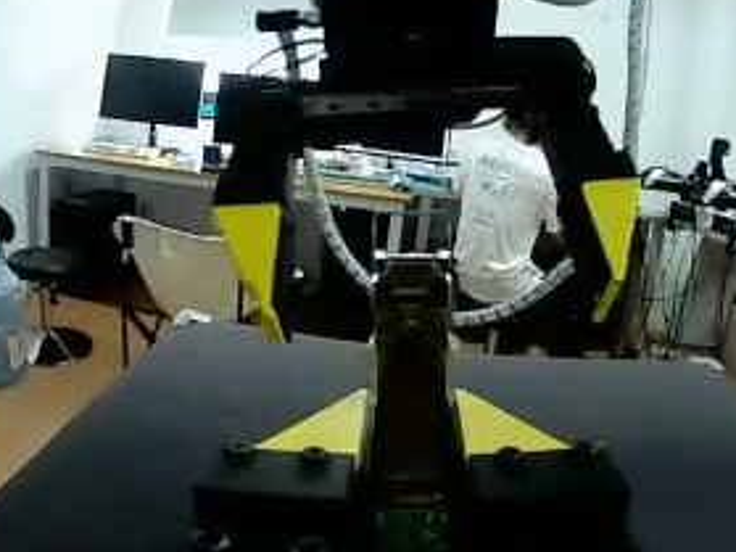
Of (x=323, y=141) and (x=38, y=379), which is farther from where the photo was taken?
(x=38, y=379)

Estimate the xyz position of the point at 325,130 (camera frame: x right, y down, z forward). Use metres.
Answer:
(-0.016, -0.053, 0.199)

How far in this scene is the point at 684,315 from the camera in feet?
7.150

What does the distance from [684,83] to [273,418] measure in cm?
293.9

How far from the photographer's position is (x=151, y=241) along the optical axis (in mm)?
1482

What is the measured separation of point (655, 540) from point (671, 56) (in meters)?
2.929

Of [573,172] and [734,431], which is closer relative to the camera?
[573,172]

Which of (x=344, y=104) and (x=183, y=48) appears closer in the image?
(x=344, y=104)

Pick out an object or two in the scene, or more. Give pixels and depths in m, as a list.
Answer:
- slim metal optical module (412, 328): 0.104 m

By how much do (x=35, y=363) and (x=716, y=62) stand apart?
3.573 metres

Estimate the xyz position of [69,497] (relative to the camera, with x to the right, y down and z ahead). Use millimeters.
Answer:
(-205, 160, 322)

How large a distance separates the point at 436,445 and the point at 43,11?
108.88 inches

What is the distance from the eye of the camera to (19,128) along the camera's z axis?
2.115m

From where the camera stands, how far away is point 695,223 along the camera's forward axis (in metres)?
1.992

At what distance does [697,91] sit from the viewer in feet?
8.228

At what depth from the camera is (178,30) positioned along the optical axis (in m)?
2.701

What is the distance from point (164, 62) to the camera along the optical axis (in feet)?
8.401

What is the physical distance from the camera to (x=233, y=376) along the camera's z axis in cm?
54.9
